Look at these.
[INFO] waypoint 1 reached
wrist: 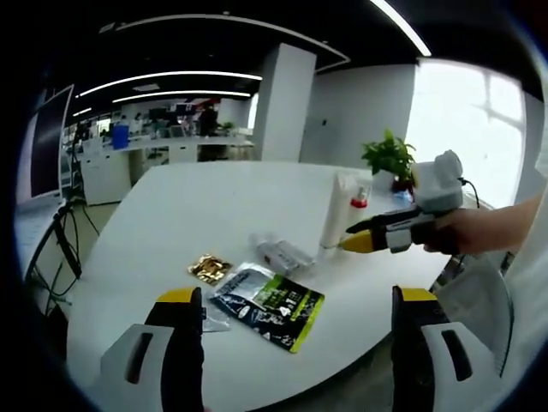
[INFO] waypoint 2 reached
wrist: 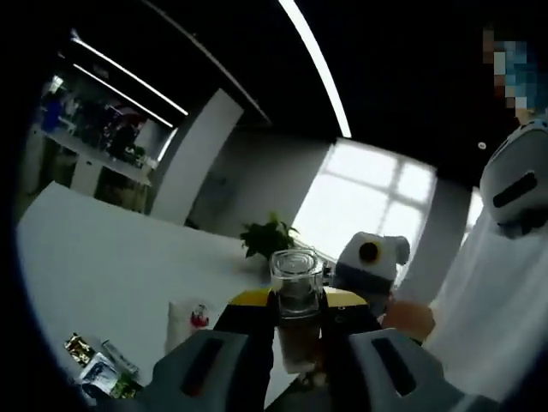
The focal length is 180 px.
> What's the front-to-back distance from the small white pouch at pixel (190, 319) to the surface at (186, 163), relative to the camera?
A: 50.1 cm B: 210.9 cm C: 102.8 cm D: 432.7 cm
B
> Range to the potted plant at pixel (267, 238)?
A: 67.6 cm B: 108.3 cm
B
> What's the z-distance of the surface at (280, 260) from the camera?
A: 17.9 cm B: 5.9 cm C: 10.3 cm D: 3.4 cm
C
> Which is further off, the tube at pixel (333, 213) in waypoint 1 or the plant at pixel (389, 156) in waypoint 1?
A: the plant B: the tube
A
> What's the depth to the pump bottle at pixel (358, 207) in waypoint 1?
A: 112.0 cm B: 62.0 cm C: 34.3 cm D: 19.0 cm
C
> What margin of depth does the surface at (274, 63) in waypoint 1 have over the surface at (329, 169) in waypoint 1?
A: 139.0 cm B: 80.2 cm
B
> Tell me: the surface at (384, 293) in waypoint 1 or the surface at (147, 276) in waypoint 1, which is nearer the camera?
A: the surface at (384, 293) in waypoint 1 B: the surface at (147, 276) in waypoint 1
B
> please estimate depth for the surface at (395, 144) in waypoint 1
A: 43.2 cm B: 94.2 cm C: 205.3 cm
B
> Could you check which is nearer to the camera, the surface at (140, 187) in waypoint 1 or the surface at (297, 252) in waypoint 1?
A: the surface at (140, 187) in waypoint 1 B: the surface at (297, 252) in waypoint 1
B
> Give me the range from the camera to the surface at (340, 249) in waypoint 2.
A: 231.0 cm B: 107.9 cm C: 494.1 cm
A
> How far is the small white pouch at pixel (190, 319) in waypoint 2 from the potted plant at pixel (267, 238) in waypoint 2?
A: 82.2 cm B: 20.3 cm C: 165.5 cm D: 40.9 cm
A
